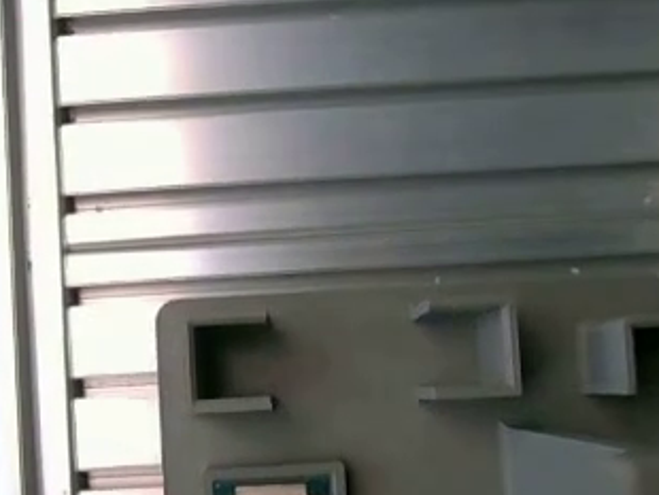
Determine whether the surface at (x=383, y=253) is located at a distance greater than 70 cm from the camera. True or false? False.
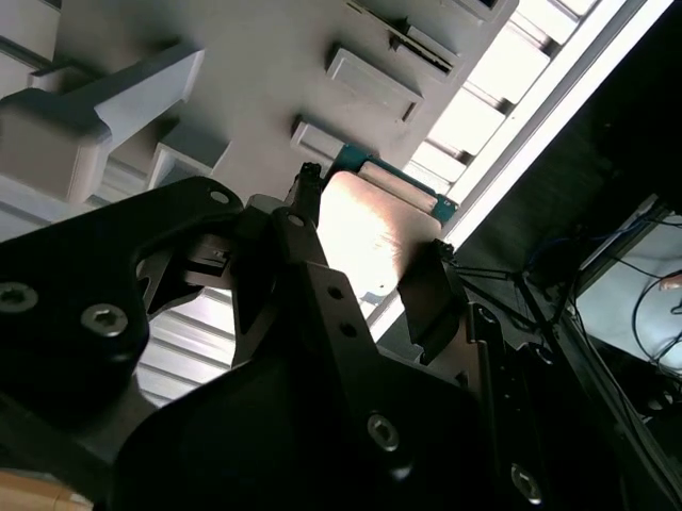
Determine whether the surface at (x=449, y=36) is located at a distance greater than 11 cm from the camera. True or false? True.
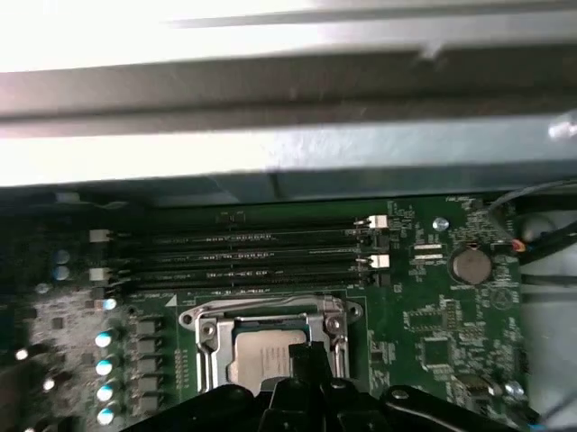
Determine whether the surface at (x=71, y=275) is located at a distance greater than 10 cm from the camera. True or false? True.
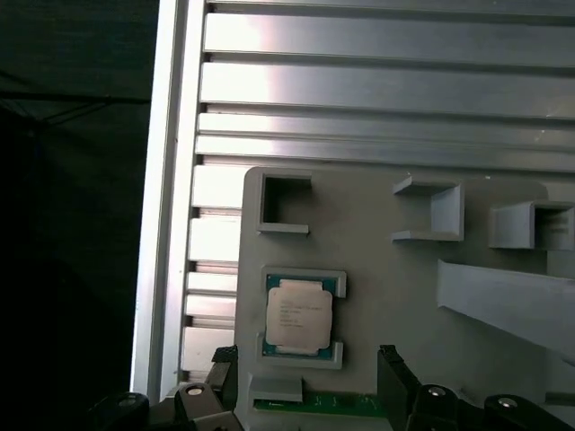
Determine whether the surface at (x=561, y=247) is located at a distance greater than 10 cm from the camera. True or false? True.
